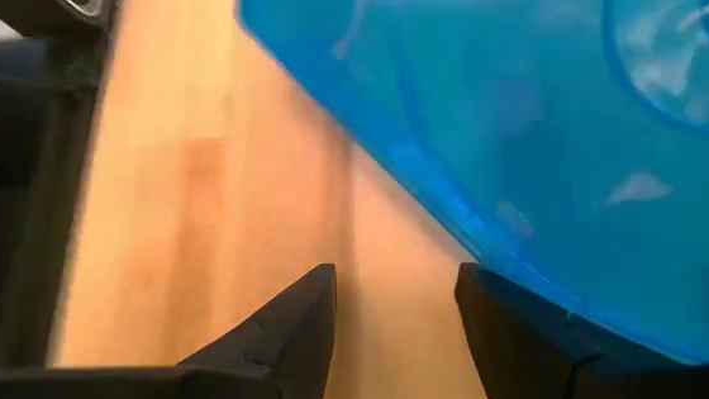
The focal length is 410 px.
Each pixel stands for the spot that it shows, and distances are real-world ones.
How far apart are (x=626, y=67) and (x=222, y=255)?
11.8cm

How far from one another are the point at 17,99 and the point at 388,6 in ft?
0.373

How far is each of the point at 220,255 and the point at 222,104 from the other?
44 mm

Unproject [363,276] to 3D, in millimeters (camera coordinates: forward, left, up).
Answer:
(100, -2, -19)

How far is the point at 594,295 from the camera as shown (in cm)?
9.4

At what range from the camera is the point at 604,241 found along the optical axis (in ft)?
0.322

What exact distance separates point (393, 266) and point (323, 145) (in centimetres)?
3.8

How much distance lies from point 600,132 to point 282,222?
0.281 ft

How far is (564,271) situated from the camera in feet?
0.317

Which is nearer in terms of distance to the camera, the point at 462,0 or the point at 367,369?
the point at 367,369

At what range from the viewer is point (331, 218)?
0.105 metres

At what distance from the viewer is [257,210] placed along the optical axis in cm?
10.8

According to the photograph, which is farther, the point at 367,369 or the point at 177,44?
the point at 177,44

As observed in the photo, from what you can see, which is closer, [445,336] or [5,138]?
[445,336]

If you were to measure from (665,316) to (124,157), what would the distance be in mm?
144

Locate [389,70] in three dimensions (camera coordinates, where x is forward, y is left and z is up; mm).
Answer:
(115, -10, 36)

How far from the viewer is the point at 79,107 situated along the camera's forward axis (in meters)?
0.122

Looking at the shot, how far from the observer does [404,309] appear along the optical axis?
0.097m

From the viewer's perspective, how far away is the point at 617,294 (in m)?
0.094

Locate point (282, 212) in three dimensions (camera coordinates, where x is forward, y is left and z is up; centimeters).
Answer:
(10.7, 1.9, -0.3)

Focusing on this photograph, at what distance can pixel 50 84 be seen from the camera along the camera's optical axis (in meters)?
0.124
